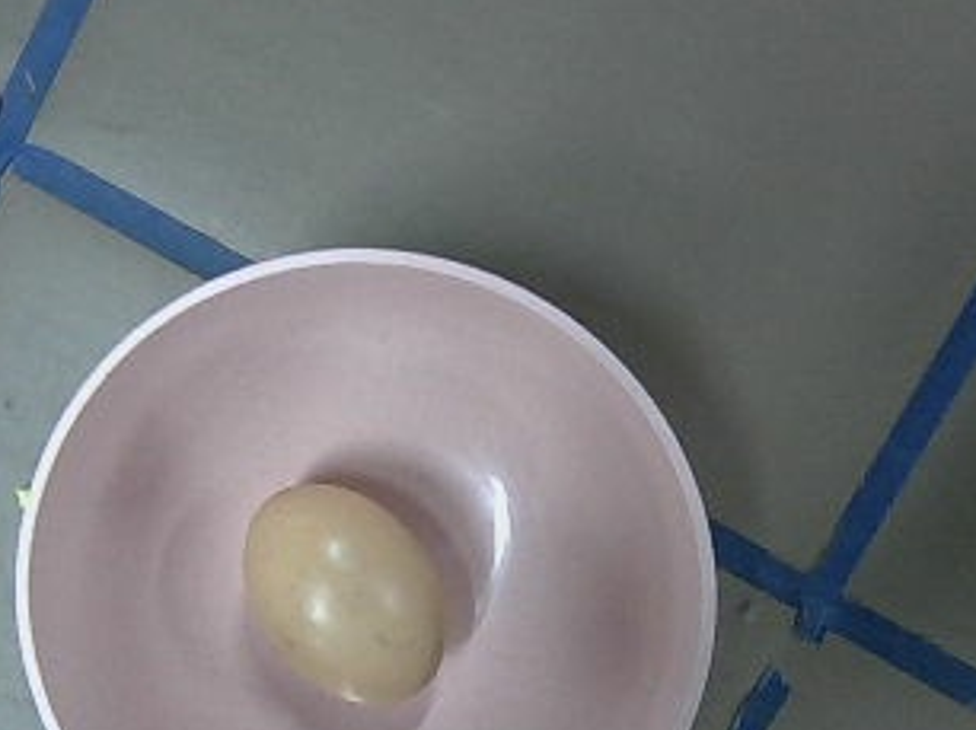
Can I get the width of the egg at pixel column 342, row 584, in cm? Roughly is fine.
5 centimetres
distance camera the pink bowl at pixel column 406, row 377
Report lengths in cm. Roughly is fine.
36 centimetres
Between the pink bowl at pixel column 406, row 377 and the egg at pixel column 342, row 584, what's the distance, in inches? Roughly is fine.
2 inches
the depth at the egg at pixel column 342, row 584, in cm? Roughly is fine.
35 centimetres
